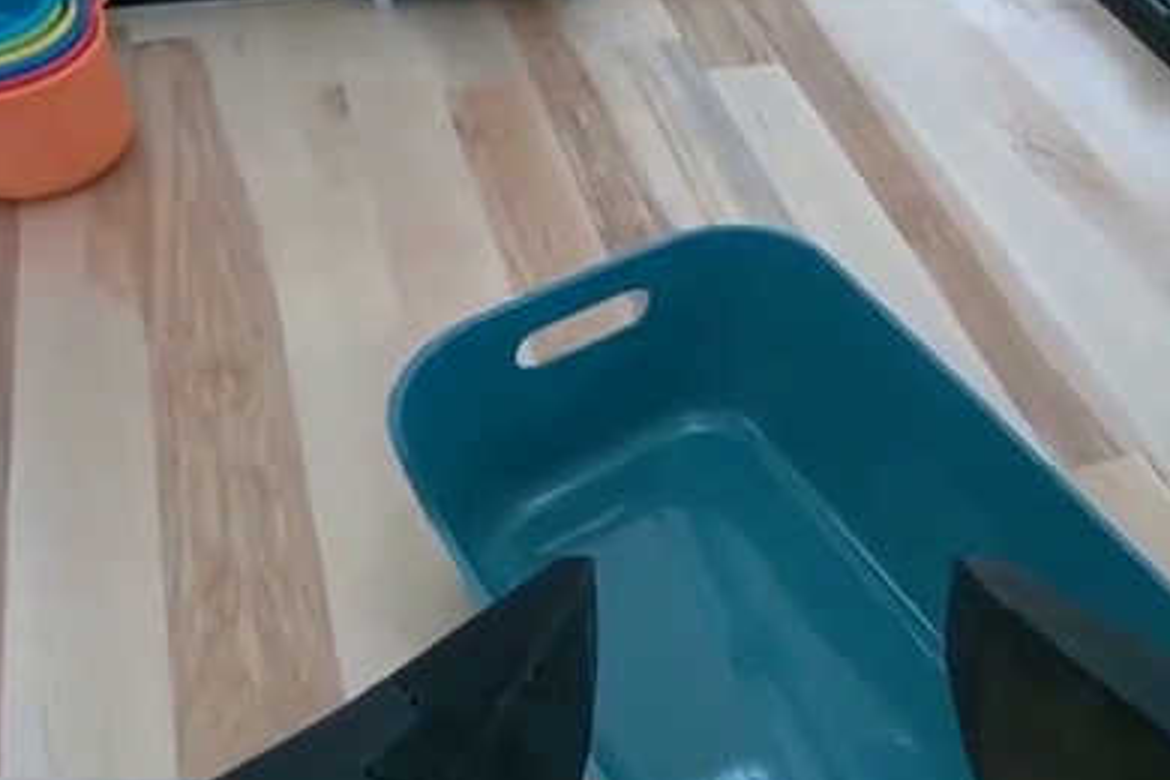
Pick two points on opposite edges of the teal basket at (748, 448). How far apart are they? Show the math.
Real span ≈ 15.4 cm
Edge pixels: (604, 779), (982, 402)
Apparent span = √((982 - 604)² + (779 - 402)²) = 534 px
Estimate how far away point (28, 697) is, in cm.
27.7
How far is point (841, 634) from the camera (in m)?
0.315
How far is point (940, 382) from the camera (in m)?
0.288
